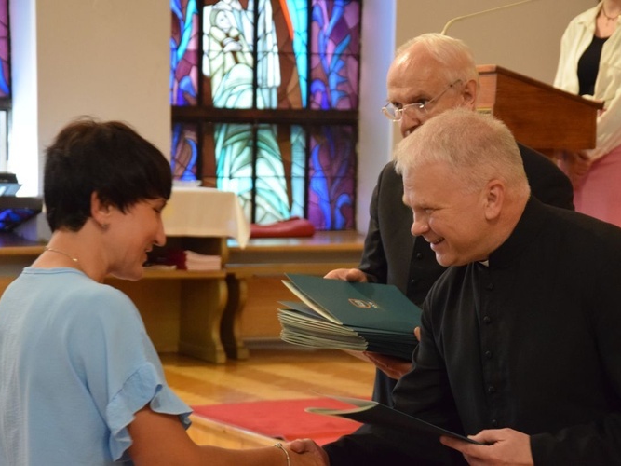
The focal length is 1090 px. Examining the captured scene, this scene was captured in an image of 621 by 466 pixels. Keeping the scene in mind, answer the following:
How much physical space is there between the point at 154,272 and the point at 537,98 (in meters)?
3.08

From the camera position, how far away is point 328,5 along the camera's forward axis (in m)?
8.14

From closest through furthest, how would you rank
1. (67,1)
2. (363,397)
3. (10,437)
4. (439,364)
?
(10,437)
(439,364)
(363,397)
(67,1)

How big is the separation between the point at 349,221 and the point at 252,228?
104 centimetres

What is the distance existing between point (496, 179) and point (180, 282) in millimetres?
5390

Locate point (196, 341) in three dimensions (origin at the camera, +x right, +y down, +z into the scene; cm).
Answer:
(-74, 70, 704)

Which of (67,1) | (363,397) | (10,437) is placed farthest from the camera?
(67,1)

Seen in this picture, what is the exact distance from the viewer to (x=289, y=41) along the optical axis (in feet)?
26.3

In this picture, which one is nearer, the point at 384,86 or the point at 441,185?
the point at 441,185

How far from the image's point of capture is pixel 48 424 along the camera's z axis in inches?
73.1

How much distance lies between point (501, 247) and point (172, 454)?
759mm

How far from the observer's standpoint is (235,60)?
7.90 m

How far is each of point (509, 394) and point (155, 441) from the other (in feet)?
2.31

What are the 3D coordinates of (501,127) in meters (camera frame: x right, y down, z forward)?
(0.37, -0.20, 2.08)

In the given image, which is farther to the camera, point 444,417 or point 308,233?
point 308,233

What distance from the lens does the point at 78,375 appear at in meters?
1.83

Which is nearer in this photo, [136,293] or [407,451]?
[407,451]

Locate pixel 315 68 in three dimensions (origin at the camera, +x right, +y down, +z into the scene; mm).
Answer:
(35, -1233, 8148)

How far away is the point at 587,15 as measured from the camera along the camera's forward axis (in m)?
4.73

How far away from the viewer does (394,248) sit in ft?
10.2

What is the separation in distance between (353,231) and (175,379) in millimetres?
2401

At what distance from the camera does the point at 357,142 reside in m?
8.23

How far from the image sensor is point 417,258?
301cm
